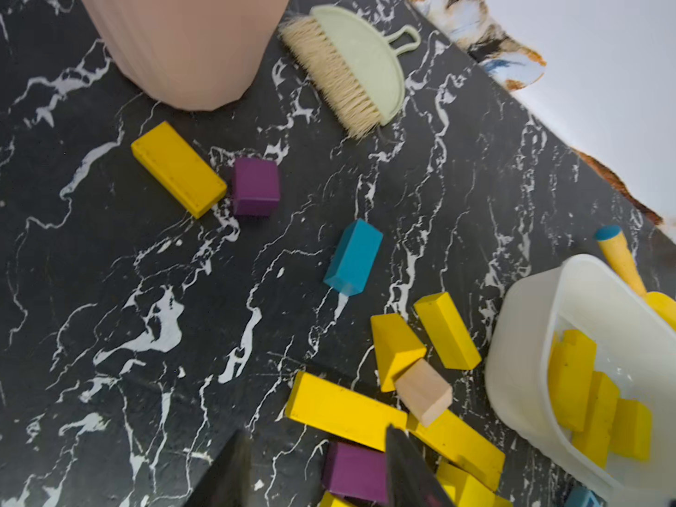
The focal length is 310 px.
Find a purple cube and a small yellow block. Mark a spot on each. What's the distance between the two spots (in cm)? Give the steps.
Purple cube: at (257, 179), depth ~ 21.5 cm
Small yellow block: at (161, 151), depth ~ 21.1 cm
Difference in the image plane ~ 6.6 cm
Depth difference = 21.5 - 21.1 = 0.4 cm
Straight-line distance = sqrt(difference in the image plane**2 + depth difference**2) = sqrt(6.6**2 + 0.4**2) = 6.6 cm
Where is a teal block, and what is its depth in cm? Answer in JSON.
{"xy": [349, 268], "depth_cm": 23.1}
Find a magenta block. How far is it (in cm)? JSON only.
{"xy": [355, 466], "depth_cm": 21.5}
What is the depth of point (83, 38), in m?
0.22
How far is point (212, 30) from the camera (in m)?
0.16
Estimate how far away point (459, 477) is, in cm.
23.2
